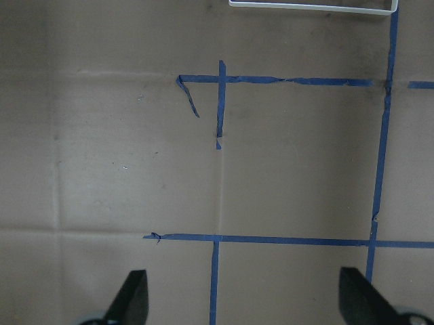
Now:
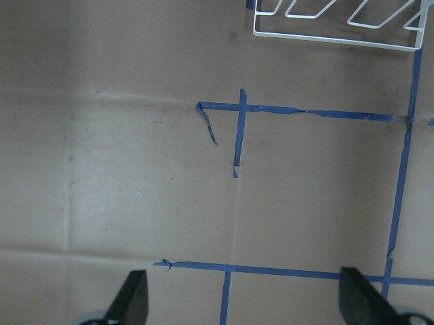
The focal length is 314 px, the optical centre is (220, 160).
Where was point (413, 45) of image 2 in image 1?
[389, 8]
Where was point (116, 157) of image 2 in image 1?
[100, 134]
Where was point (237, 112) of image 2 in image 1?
[217, 84]
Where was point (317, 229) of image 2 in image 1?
[302, 197]
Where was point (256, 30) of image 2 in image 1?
[232, 0]
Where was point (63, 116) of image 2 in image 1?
[46, 96]
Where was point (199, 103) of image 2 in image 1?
[179, 76]
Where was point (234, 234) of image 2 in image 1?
[221, 205]
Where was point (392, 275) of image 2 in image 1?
[377, 238]
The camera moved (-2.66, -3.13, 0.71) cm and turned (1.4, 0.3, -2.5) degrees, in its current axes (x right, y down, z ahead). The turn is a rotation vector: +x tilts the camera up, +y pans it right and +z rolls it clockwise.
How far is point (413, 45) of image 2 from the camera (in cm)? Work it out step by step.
Match in image 1: (389, 8)
Lens distortion: small
Corrected for the turn = (389, 8) rotated by (-1.4, -0.3, 2.5) degrees = (391, 25)
Shift in x = 391 - 413 = -22 px
Pixels from centre = 391 - 220 = 171 px
Depth = (focal length × move right - pixels from centre × move ahead) / shift = (314 × (-2.66) - 171 × 0.71) / (-22) = (-835.24 - 121.41) / (-22) = -956.65 / (-22) = 43.5 cm
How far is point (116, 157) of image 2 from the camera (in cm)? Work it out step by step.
Match in image 1: (100, 134)
Lens distortion: small
Corrected for the turn = (100, 134) rotated by (-1.4, -0.3, 2.5) degrees = (99, 136)
Shift in y = 136 - 157 = -21 px
Pixels from centre = 136 - 160 = -24 px
Depth = (focal length × move down - pixels from centre × move ahead) / shift = (314 × (-3.13) - (-24) × 0.71) / (-21) = (-982.82 - (-17.04)) / (-21) = -965.78 / (-21) = 46.0 cm
